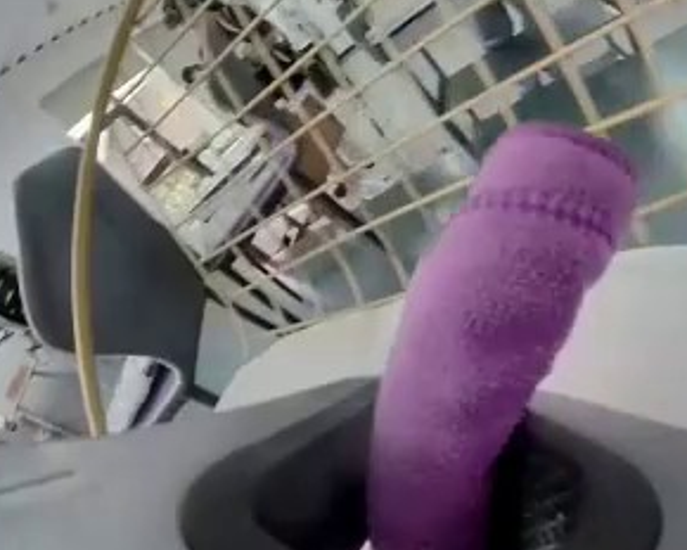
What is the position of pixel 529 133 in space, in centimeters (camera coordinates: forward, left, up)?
(7.1, -4.3, 3.2)

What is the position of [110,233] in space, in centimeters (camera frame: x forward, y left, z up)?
(62.7, 42.9, 6.1)

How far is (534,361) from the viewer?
0.065 meters

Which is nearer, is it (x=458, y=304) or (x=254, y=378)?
(x=458, y=304)

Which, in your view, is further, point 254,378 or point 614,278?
point 254,378

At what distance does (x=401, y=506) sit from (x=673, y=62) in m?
1.109

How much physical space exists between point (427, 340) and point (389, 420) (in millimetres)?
25

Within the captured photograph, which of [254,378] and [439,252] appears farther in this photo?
[254,378]

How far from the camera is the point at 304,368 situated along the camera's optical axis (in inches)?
10.50

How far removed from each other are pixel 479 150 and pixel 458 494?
1.167 metres

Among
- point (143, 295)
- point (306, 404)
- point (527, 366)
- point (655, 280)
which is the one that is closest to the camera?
point (527, 366)

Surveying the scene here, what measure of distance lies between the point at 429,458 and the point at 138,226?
0.789 metres

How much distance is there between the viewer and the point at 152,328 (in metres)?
0.621

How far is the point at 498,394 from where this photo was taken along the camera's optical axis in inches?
2.64

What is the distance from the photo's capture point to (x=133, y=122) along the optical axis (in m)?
3.804

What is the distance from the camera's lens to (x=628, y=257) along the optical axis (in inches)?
5.07

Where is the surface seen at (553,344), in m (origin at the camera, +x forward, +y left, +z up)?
(0.064, -0.041, -0.016)

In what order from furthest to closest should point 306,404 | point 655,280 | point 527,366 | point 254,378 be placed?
point 254,378
point 655,280
point 306,404
point 527,366

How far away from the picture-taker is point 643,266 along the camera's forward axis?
0.121 meters

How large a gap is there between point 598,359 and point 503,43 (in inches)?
52.61

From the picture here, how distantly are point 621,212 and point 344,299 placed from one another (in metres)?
1.066

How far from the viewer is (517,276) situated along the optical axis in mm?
63

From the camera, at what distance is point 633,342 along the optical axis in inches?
4.48
